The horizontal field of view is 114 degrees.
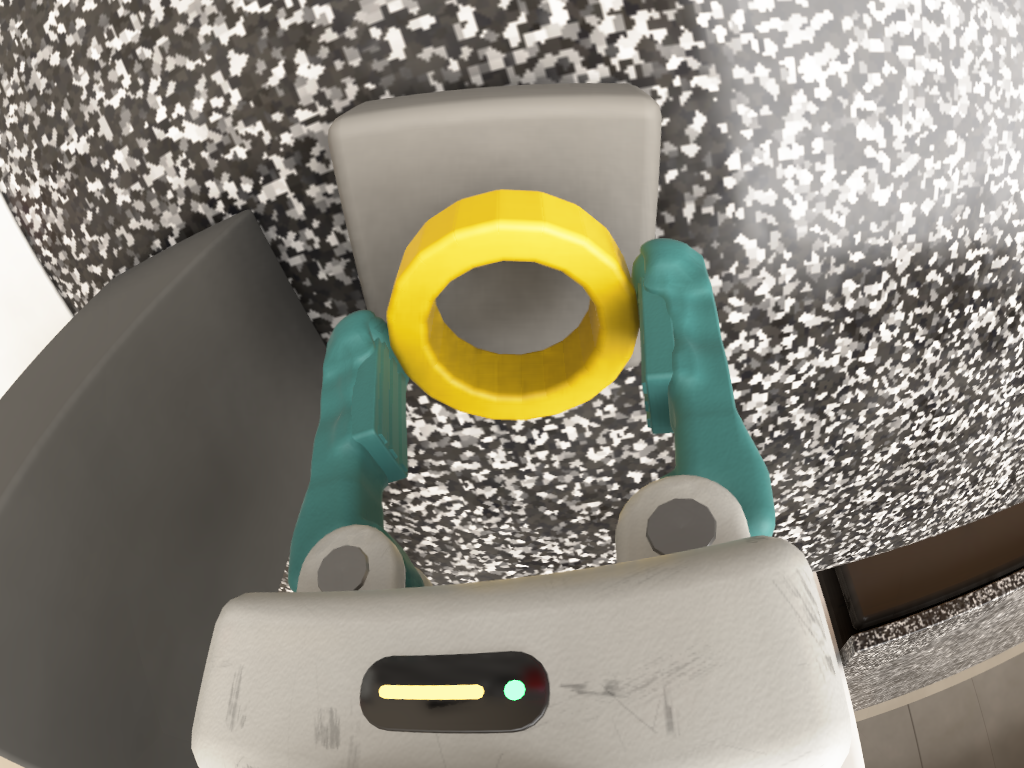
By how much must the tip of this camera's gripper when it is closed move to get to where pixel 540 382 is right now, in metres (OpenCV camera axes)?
(0.007, 0.017, 0.009)

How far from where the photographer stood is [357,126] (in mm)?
119

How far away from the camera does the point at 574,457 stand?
0.803 feet

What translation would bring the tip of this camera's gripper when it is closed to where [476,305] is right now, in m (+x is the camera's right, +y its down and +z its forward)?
(-0.011, -0.007, 0.032)

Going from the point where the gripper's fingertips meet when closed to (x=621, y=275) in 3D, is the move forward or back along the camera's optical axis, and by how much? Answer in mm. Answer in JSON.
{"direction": "back", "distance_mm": 18}

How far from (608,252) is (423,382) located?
54mm

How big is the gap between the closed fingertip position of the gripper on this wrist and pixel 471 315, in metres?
0.04

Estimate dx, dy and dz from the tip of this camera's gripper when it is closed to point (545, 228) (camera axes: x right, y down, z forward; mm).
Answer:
(6, -13, -26)

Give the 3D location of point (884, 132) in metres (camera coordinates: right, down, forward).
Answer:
(0.131, -0.089, 0.133)

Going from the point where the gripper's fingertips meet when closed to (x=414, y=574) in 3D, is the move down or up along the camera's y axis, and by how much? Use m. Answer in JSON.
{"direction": "down", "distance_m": 0.048}

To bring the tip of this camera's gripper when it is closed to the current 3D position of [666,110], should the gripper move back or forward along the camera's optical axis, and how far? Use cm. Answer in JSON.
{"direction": "forward", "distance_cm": 1.8}

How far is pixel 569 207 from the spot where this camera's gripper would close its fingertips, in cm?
2.9

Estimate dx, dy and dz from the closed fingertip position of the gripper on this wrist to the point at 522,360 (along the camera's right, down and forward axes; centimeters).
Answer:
(0.3, 1.1, 1.7)

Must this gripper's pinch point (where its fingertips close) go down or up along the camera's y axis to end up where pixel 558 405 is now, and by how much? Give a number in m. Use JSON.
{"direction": "down", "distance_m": 0.022}

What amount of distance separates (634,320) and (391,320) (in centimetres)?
5.4

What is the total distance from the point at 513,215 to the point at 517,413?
0.05 meters

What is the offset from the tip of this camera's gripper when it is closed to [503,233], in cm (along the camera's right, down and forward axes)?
(-0.2, -1.2, -2.5)

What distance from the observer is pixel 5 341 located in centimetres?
20.4

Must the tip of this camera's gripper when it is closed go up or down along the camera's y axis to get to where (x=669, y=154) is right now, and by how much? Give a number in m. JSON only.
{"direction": "up", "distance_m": 0.057}

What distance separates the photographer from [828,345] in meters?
0.20
